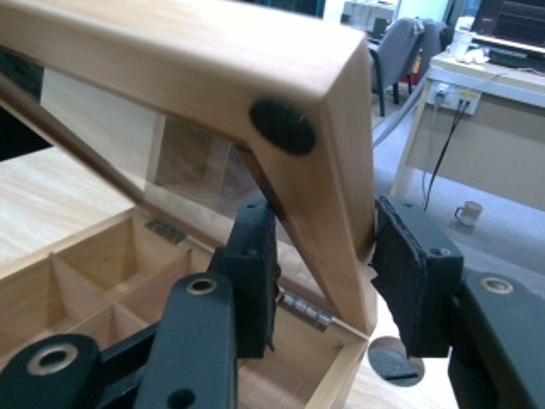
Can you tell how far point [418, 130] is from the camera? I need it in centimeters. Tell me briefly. Approximately 137.3cm.
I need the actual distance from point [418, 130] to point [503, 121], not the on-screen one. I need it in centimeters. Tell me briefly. Looks like 28.6cm.
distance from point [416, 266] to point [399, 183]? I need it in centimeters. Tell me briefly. About 155.0cm.
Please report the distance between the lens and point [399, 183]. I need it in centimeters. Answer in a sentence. It's roughly 153.4cm from the lens.
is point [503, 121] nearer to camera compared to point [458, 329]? No
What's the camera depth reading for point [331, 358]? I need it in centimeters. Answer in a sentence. Point [331, 358] sits about 25.0cm away.
